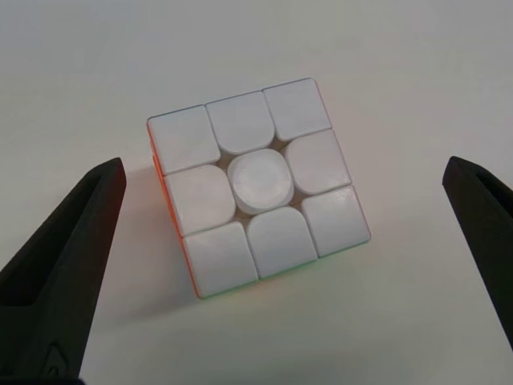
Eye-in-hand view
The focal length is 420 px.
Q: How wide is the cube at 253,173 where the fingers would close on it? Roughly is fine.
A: 0.06 m.
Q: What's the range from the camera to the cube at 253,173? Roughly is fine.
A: 0.13 m.
